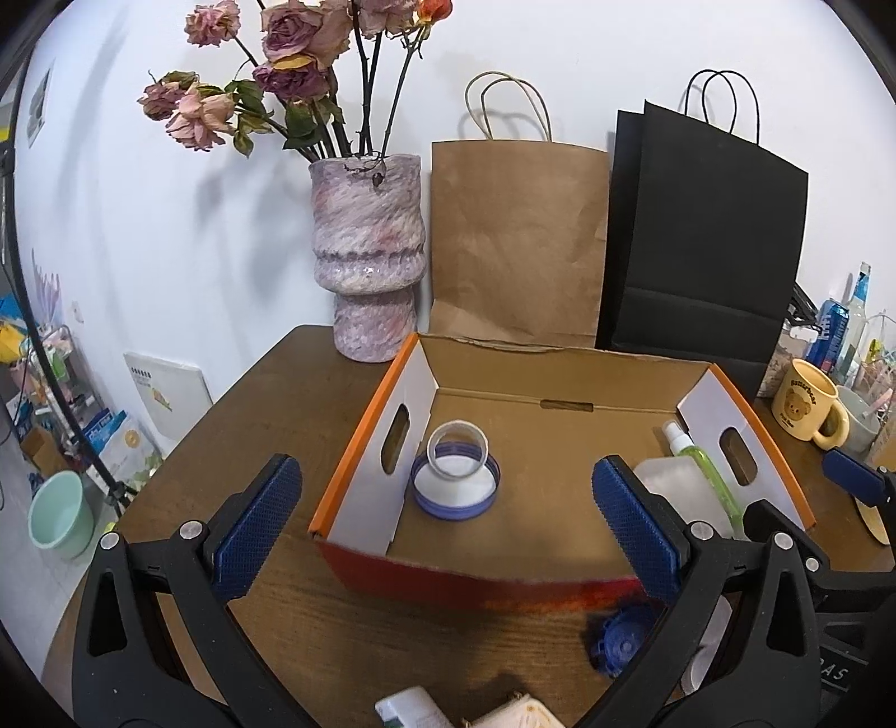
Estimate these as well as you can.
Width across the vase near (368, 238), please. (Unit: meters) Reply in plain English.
From the image, the width of the vase near (368, 238) is estimated at 0.120 meters.
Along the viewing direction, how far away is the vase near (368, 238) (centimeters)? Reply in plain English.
From the viewpoint of this photo, the vase near (368, 238) is 31.8 centimeters away.
